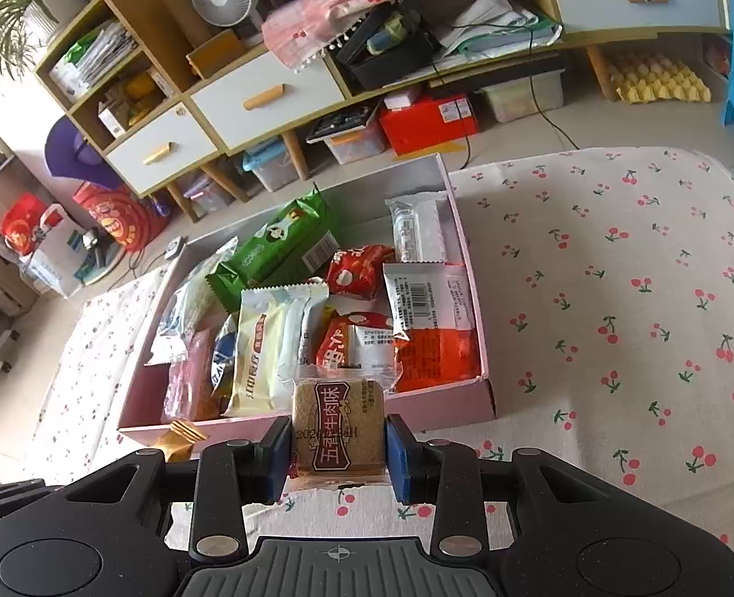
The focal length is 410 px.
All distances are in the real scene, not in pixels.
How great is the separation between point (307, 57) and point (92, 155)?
0.812 meters

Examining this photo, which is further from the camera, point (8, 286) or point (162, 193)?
point (8, 286)

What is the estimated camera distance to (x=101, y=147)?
40.82 inches

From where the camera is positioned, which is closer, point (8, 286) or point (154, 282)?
point (154, 282)

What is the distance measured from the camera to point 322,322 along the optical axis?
0.248 m

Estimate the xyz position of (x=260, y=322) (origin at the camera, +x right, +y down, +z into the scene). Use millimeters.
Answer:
(-67, 15, 256)

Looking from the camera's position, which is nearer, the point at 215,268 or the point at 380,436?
the point at 380,436

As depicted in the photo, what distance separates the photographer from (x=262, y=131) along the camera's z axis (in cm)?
100.3

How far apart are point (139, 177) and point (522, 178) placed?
3.950ft

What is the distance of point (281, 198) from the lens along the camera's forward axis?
3.788 feet

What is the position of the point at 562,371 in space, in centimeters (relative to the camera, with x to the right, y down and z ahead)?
(10.6, 3.8, 20.4)

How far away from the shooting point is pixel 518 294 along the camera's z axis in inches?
9.74

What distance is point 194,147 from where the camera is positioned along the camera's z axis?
1.047m

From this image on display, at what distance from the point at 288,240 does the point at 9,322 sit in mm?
2624

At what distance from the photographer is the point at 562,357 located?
0.209 meters

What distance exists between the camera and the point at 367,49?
32.00 inches

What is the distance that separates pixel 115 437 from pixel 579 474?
37.3cm

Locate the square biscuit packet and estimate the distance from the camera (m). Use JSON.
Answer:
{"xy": [338, 425], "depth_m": 0.130}
